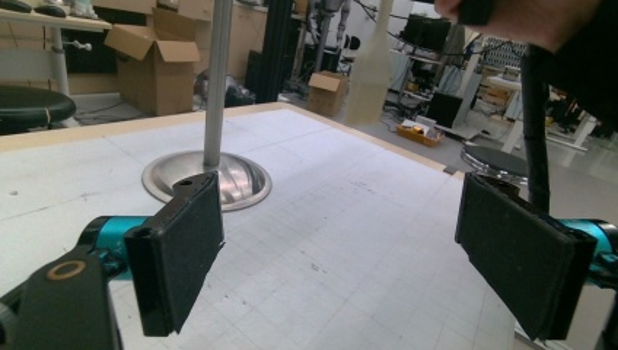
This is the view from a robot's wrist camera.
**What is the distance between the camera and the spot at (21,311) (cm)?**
Approximately 4.9 cm.

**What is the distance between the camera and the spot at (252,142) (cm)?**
Approximately 51.4 cm.

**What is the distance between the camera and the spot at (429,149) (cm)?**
Approximately 272.1 cm.

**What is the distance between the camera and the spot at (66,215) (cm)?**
Approximately 27.9 cm.

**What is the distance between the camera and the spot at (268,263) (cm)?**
Approximately 27.8 cm.

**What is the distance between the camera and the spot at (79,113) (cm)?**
Approximately 205.4 cm.

